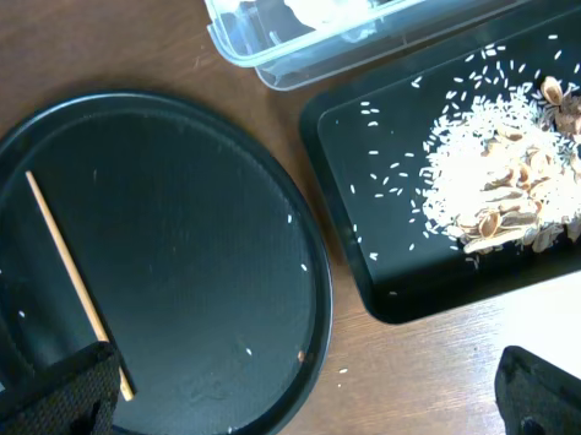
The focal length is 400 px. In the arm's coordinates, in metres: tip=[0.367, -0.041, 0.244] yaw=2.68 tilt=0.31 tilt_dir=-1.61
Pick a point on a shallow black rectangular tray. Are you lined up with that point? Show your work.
Shallow black rectangular tray: at (422, 281)
Where the gripper would land: (345, 220)
Offset right in the picture ≈ 0.066 m
Offset up in the picture ≈ -0.051 m
Picture right, in the arm's axes = (cos(yaw), sin(yaw)) = (cos(2.68), sin(2.68)) = (-0.895, 0.445)
Picture up, in the arm's axes = (-sin(yaw), cos(yaw)) = (-0.445, -0.895)
Move = offset right * picture right + offset up * picture up = 0.066 * (-0.895, 0.445) + (-0.051) * (-0.445, -0.895) = (-0.036, 0.075) m
New position = tip + move = (0.367, -0.041) + (-0.036, 0.075) = (0.331, 0.034) m
Length of the move = sqrt((-0.036)^2 + 0.075^2) = 0.083 m
Lined up (within 0.02 m)? 0.083 >= 0.02, so no
